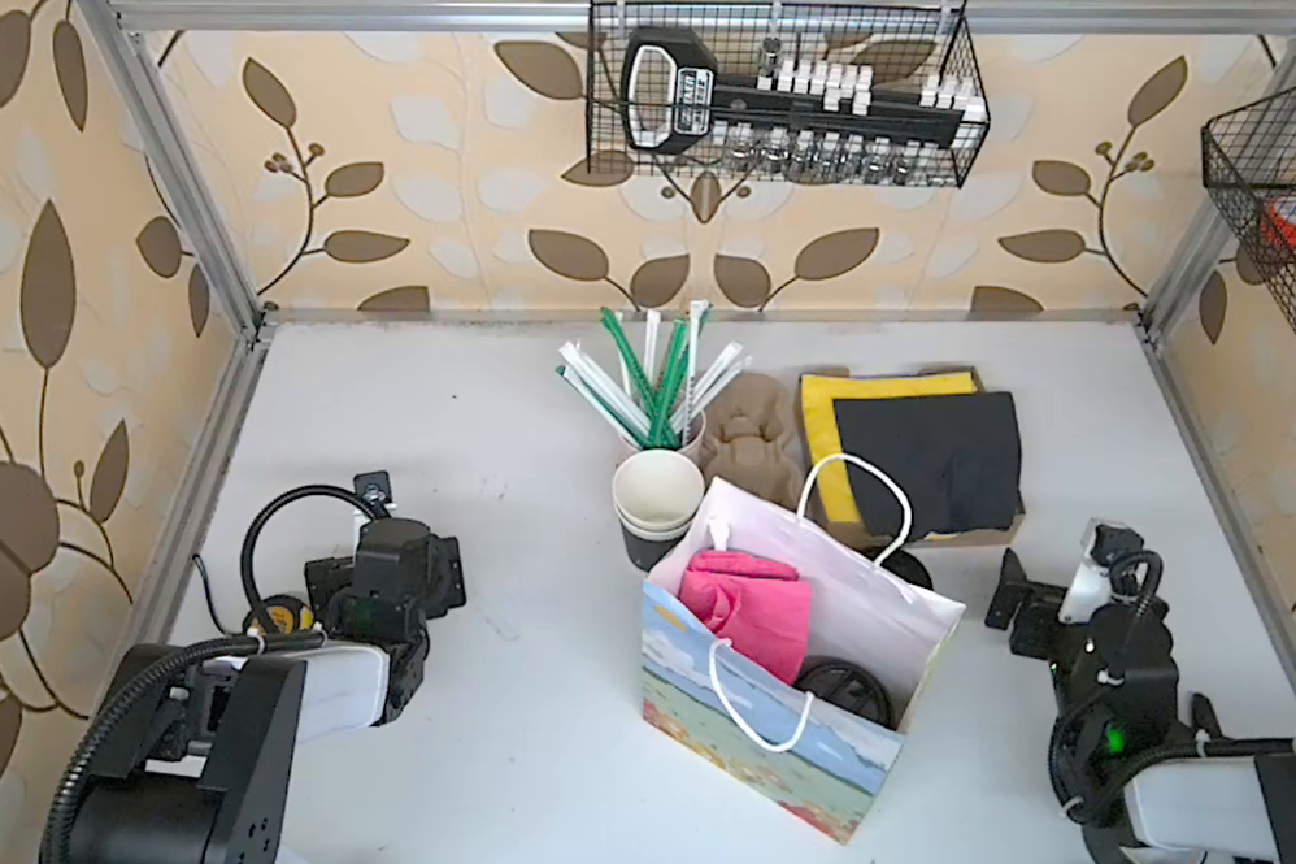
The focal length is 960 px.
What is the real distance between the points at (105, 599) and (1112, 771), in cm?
94.4
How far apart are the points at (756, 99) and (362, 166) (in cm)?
49.1
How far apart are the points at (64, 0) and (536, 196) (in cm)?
49.5
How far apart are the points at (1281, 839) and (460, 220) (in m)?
0.968
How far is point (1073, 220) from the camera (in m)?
1.133
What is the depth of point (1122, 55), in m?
0.982
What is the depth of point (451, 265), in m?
1.207
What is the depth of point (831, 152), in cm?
88.4
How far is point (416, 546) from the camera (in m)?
0.763
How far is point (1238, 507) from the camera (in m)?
1.100
